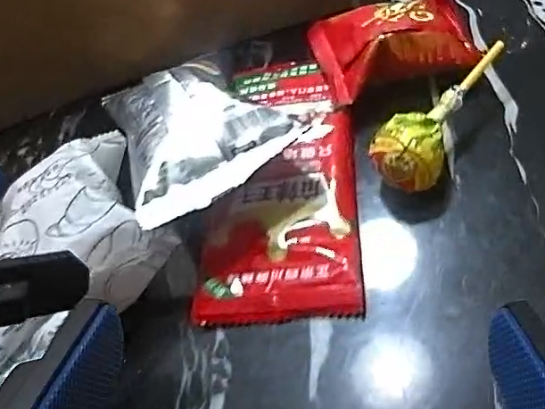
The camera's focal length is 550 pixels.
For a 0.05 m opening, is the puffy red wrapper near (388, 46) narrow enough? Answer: yes
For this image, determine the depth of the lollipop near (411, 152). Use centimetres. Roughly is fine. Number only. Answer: 19
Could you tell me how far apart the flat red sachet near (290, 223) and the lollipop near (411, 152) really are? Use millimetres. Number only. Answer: 51
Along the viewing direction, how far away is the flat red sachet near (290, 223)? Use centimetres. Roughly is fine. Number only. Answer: 20
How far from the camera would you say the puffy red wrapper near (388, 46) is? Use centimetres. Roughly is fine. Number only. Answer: 23
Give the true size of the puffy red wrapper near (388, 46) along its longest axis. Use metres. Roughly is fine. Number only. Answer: 0.07
